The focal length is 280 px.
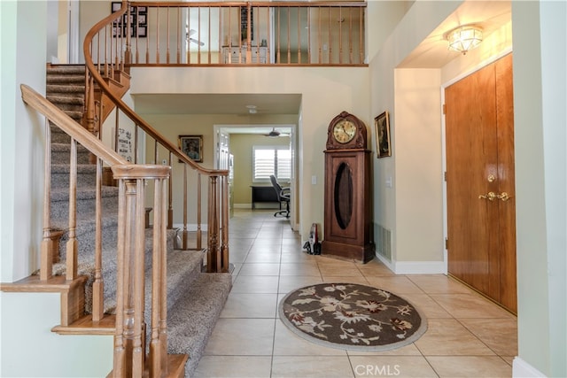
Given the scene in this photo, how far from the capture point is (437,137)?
3000mm

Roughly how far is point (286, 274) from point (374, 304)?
1006 millimetres

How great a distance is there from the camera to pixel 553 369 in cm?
120

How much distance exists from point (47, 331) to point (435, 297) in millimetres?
2639

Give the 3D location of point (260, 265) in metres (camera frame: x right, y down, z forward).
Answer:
(-0.28, 0.90, 3.33)

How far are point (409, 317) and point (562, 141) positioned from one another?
1421mm

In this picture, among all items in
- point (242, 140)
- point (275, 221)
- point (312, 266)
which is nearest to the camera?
point (312, 266)

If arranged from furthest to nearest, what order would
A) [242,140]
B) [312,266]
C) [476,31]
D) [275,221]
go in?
[242,140]
[275,221]
[312,266]
[476,31]

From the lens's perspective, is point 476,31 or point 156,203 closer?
point 156,203

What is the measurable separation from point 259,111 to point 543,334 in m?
4.68

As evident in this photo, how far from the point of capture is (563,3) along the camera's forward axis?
1.24m

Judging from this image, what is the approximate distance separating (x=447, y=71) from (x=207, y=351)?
10.6ft

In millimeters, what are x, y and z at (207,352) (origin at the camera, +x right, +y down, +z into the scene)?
(-434, 940, 1621)

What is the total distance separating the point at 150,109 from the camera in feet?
16.0

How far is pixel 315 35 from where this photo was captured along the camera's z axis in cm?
601

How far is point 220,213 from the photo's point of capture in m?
2.65

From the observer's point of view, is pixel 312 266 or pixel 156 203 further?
pixel 312 266

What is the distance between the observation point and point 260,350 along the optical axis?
1.65 m

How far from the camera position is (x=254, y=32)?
20.1ft

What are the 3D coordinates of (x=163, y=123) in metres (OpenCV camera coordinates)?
(-2.37, -1.29, 5.58)

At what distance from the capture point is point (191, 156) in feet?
18.5

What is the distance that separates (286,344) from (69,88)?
3.28 meters

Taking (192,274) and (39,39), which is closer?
(39,39)
